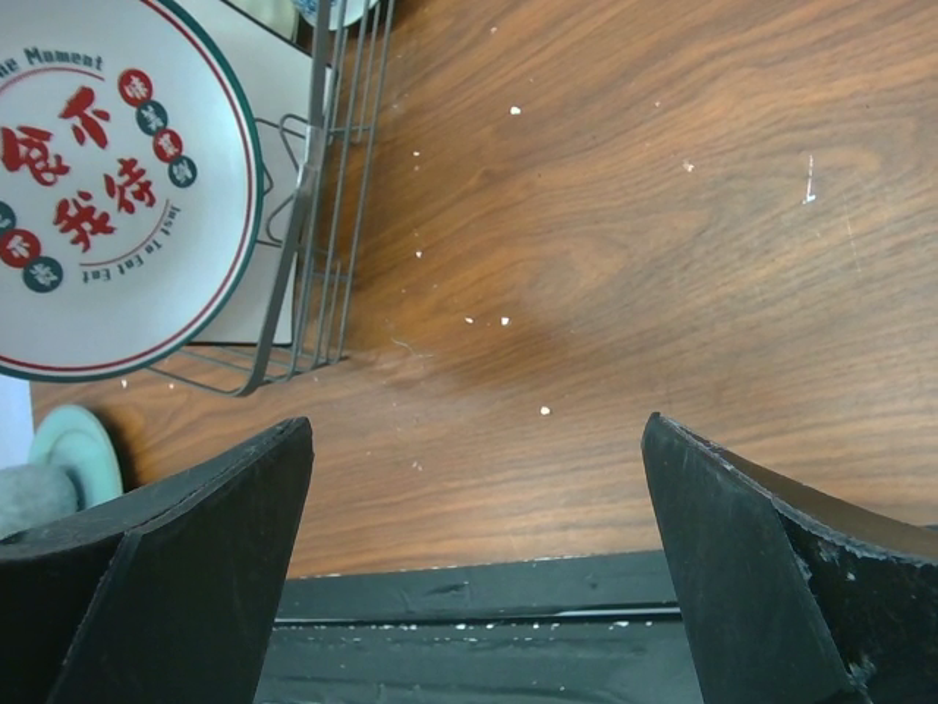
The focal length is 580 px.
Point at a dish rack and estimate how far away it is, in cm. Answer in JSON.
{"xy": [337, 128], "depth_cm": 44.4}
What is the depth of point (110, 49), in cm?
27.5
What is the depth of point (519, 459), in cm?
37.2
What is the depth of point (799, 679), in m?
0.08
